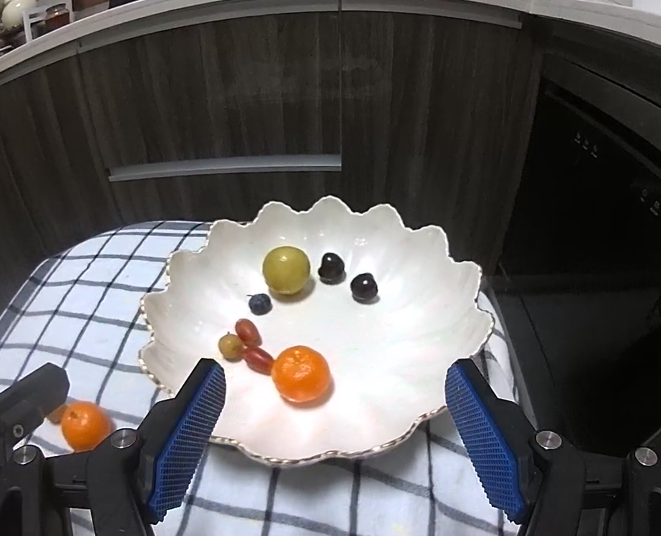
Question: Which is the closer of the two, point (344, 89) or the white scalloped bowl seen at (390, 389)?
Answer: white scalloped bowl seen at (390, 389)

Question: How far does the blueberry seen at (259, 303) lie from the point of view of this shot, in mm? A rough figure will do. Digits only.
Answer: 356

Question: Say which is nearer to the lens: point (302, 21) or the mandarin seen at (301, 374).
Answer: mandarin seen at (301, 374)

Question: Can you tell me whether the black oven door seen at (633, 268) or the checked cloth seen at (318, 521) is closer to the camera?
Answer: checked cloth

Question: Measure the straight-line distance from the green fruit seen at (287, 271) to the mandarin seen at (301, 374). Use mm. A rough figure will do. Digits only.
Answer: 116

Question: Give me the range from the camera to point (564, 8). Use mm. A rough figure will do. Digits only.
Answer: 400

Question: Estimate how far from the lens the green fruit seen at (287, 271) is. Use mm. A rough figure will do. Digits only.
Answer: 355

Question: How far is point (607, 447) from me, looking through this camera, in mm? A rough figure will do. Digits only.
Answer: 394

